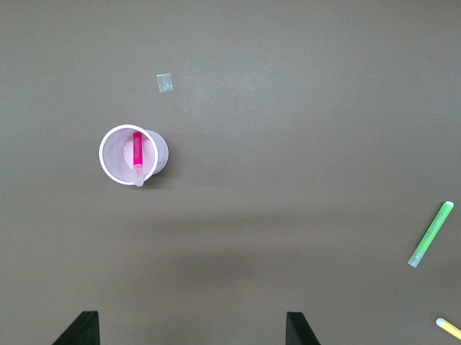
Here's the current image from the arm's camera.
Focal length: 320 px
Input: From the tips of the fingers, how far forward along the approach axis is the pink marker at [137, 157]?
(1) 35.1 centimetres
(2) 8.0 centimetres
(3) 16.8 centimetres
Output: 1
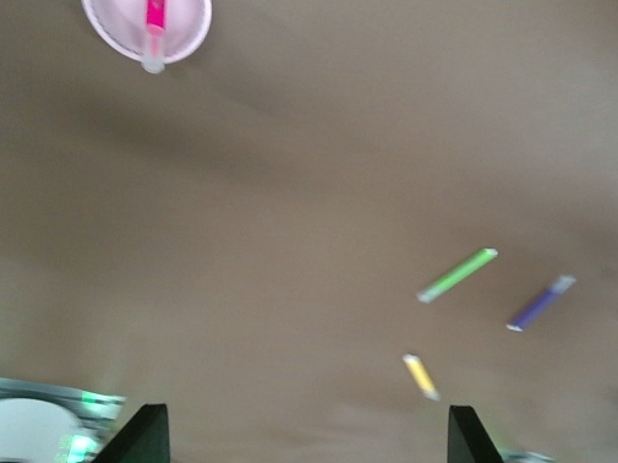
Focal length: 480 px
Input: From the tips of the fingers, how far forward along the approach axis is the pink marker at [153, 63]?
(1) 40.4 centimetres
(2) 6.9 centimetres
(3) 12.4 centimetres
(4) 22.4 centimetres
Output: 4
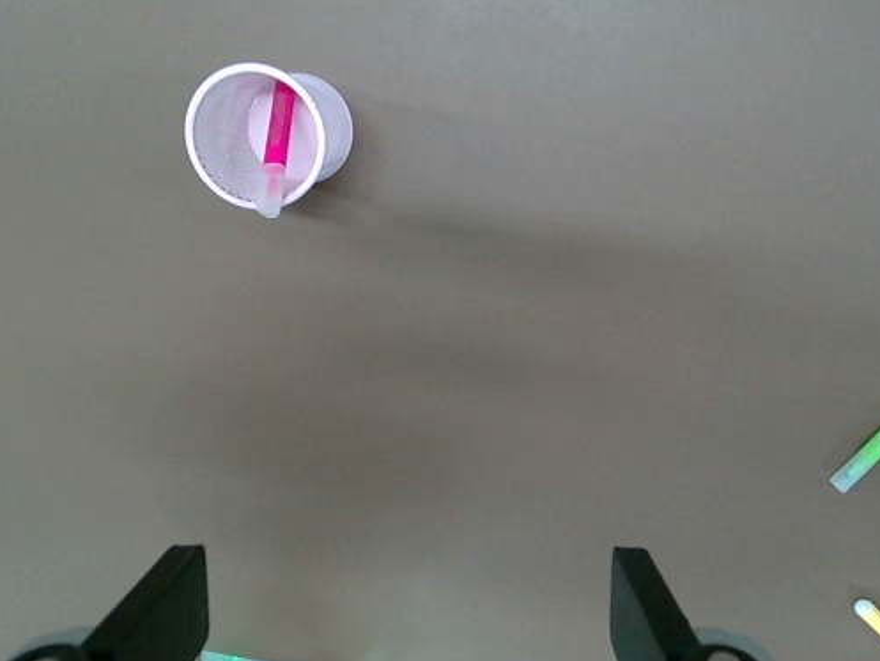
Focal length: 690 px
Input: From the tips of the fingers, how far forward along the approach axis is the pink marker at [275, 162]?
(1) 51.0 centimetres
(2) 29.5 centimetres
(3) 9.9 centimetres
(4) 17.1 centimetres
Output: 2
